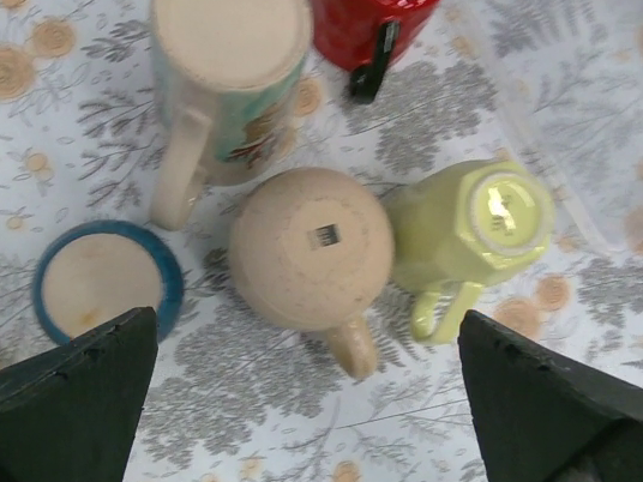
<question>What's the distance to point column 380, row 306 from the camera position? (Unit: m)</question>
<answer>About 0.378 m.</answer>
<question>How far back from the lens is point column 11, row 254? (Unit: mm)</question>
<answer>I'd say 328 mm.</answer>
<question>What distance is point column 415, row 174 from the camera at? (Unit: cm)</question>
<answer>I'd estimate 39.8 cm.</answer>
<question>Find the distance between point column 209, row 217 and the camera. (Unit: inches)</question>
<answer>It's 14.1 in away.</answer>
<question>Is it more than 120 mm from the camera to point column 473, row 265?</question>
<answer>Yep</answer>
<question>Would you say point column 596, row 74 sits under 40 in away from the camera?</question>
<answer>Yep</answer>
